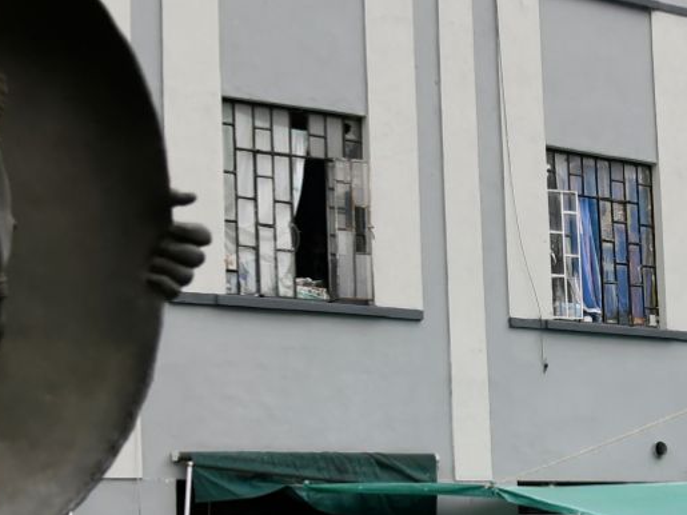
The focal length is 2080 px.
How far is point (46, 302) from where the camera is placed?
333 cm

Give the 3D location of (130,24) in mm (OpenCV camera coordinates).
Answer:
(-1579, -1745, 15933)

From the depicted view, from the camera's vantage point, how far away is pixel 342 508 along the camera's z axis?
16.1 m

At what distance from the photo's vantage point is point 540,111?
18523 millimetres

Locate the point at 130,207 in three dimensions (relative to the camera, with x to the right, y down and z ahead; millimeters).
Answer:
(-341, -81, 3438)

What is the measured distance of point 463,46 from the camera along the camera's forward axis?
18.0 meters

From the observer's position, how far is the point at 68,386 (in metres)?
3.28

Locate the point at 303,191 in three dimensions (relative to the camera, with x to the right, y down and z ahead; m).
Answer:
(-0.31, -0.54, 17.06)

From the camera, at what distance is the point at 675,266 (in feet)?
64.2

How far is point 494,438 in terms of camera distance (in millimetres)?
17971

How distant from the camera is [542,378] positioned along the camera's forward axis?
60.3ft

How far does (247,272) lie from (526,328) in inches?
115

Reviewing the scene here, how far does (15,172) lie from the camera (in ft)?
10.8

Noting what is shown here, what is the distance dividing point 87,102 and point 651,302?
16556 millimetres
